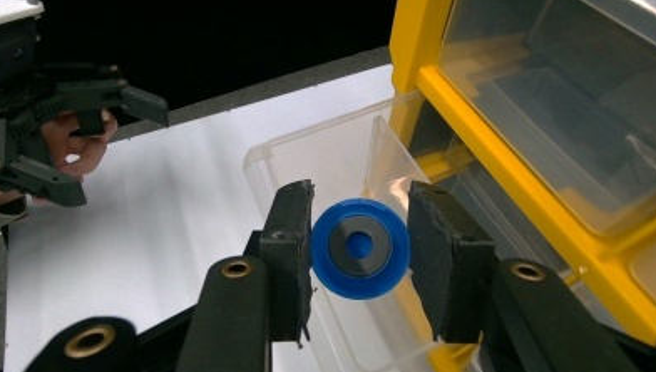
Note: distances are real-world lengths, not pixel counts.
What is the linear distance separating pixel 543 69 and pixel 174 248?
13.53 inches

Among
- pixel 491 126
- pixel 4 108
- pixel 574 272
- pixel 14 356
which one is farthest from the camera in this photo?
pixel 14 356

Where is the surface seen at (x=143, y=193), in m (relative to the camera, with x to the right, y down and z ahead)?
(-0.204, 0.008, 0.398)

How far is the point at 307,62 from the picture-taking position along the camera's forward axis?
4.369ft

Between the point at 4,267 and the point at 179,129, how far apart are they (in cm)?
98.2

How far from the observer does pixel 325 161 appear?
212mm

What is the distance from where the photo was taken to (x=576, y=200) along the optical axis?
13.5 cm

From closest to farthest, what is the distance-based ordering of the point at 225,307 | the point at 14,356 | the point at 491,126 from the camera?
the point at 225,307, the point at 491,126, the point at 14,356

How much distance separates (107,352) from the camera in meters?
0.051

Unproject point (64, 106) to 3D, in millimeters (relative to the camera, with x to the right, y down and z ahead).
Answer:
(-204, -62, 277)

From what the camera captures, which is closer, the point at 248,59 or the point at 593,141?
the point at 593,141

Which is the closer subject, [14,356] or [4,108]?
[4,108]

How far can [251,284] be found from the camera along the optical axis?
63mm

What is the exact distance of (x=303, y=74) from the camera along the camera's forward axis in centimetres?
142.5

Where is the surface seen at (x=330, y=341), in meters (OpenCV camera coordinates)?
(0.001, 0.056, 0.132)

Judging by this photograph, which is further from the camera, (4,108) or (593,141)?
(4,108)

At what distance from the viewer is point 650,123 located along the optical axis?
106 millimetres

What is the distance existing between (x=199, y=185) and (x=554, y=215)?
0.353 metres

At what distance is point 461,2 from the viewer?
0.159 meters

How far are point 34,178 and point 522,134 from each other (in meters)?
0.266

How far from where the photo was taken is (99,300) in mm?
332

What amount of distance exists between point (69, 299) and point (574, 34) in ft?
1.356

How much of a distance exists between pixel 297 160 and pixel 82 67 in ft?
0.722
